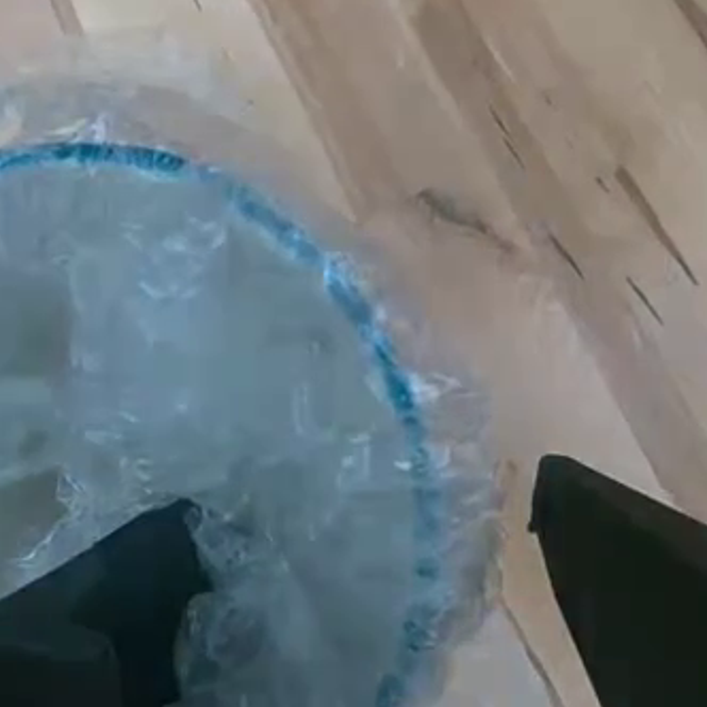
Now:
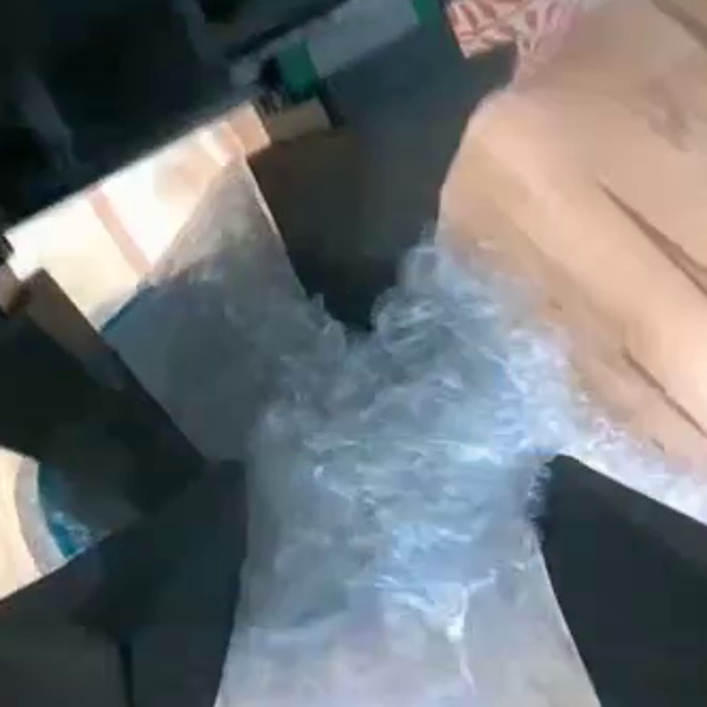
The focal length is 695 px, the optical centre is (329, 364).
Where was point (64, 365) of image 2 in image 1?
moved
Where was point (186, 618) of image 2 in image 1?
on the gripper
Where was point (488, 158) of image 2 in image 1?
out of view
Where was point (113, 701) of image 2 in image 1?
on the gripper
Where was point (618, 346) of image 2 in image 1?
[615, 162]
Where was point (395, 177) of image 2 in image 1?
moved
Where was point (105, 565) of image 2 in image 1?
on the gripper
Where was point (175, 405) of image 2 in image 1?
moved
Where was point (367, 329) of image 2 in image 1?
moved
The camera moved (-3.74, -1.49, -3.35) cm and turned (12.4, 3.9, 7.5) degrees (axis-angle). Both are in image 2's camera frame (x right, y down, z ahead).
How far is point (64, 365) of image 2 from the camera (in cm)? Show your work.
Match in image 1: it moved, so can't triangulate
Depth ≈ 9.2 cm
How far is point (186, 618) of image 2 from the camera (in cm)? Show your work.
Match in image 1: it moves with the camera, so can't triangulate
Depth ≈ 7.3 cm
